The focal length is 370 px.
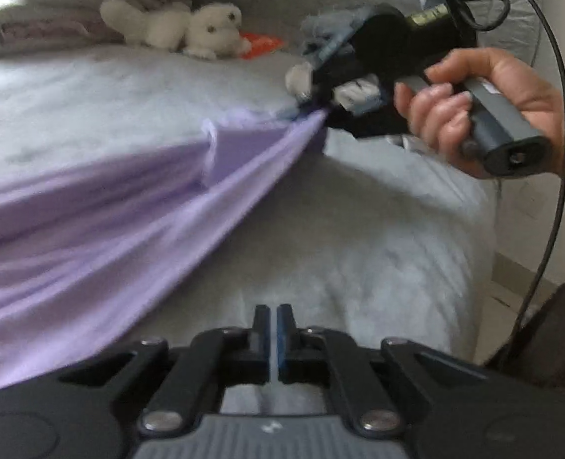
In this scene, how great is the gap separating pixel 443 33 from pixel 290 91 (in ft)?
1.152

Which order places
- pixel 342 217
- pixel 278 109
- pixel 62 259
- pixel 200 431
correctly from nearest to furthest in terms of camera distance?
pixel 200 431
pixel 62 259
pixel 342 217
pixel 278 109

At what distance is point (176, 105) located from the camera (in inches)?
16.25

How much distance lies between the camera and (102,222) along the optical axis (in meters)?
0.200

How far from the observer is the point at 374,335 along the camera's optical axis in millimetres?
178

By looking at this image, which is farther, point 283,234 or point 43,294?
point 283,234

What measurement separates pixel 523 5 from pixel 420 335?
0.807 metres

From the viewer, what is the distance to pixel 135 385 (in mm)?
72

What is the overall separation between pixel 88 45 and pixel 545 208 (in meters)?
1.152

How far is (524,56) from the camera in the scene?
62.0 centimetres

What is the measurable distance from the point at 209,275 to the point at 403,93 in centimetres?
17.1

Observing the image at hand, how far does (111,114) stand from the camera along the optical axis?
0.359m

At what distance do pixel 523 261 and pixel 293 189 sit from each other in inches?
34.70

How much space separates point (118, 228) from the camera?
0.668 ft

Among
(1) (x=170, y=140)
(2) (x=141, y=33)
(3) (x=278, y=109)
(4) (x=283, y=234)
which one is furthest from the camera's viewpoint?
(2) (x=141, y=33)

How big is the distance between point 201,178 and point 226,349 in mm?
170

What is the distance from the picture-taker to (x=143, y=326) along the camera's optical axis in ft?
0.505

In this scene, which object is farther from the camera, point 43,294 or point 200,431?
point 43,294

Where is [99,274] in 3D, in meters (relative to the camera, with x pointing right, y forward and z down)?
(-0.089, 0.165, 0.022)

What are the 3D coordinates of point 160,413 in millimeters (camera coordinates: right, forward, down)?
(-22, 61, 34)

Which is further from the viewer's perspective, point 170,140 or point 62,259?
point 170,140

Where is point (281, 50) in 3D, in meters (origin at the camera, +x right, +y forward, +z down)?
(0.000, 0.766, -0.401)

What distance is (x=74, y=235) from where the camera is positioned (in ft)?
0.621
